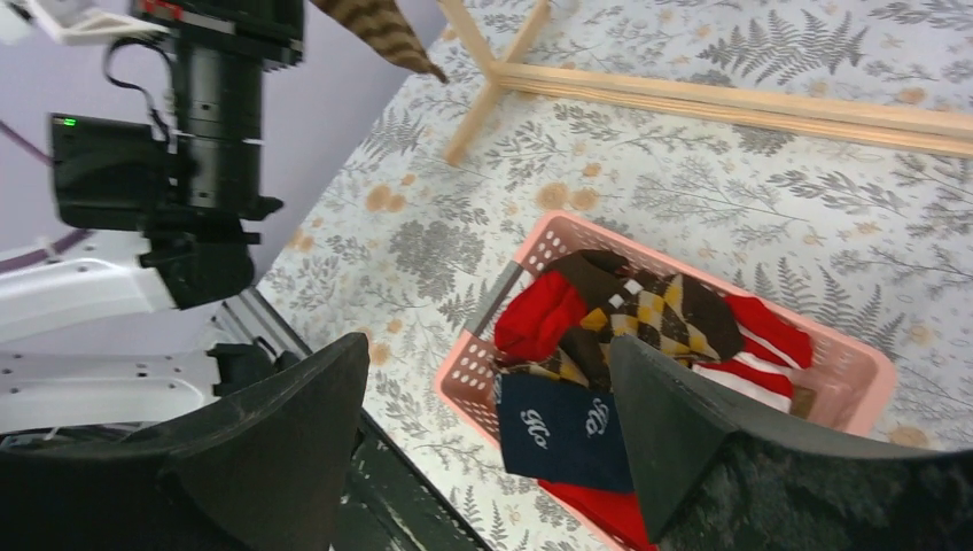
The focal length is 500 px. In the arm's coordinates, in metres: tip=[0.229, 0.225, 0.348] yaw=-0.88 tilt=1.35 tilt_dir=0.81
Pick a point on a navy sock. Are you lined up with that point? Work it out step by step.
Navy sock: pixel (562, 431)
Where the gripper would land if it went straight down: (678, 455)
Gap right in the picture ≈ -0.064 m
Gap up in the picture ≈ 0.012 m
Picture right, in the arm's axes = (cos(yaw), sin(yaw)) = (cos(-0.88), sin(-0.88)) = (0.637, -0.771)
Picture up, in the arm's axes = (-sin(yaw), cos(yaw)) = (0.771, 0.637)
Move = gap right · picture right + gap up · picture up = -0.064 · (0.637, -0.771) + 0.012 · (0.771, 0.637) = (-0.032, 0.057) m
New position = tip + move = (0.229, 0.225) + (-0.032, 0.057) = (0.197, 0.282) m
Distance to move = √((-0.032)² + 0.057²) = 0.065 m
Lined up (within 0.02 m)? 0.065 ≥ 0.02, so no
